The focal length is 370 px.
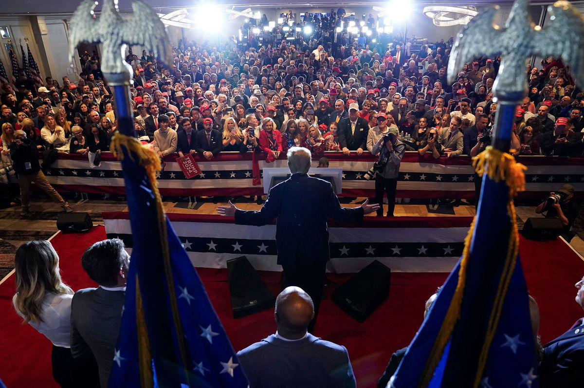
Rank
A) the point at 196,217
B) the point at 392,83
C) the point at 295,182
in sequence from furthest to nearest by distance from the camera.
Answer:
the point at 392,83 → the point at 196,217 → the point at 295,182

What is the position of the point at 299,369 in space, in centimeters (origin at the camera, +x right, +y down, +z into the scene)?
(4, 98, 204)

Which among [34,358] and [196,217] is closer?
[34,358]

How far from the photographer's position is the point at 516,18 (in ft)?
4.29

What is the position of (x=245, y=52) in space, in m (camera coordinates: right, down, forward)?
(-2.52, -7.60, 19.59)

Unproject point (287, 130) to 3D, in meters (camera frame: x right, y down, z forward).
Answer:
(-0.09, -1.23, 7.12)

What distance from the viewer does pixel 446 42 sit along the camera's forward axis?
2283 cm

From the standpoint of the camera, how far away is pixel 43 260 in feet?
7.99

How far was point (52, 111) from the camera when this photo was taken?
9312mm

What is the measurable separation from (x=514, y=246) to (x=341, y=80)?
12.4 metres

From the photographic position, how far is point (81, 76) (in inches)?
587

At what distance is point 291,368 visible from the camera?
2037mm

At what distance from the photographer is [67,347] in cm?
259

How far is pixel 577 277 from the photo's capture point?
468 centimetres

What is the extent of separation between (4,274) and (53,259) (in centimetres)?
368

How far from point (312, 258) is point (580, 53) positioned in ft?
8.32

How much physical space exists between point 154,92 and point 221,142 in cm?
457

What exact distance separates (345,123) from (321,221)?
175 inches

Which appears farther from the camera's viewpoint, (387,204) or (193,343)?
(387,204)

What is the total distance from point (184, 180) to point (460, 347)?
6655 millimetres

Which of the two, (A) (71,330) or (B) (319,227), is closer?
(A) (71,330)

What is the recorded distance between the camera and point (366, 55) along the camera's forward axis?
54.1 ft

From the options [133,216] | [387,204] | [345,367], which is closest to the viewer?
[133,216]
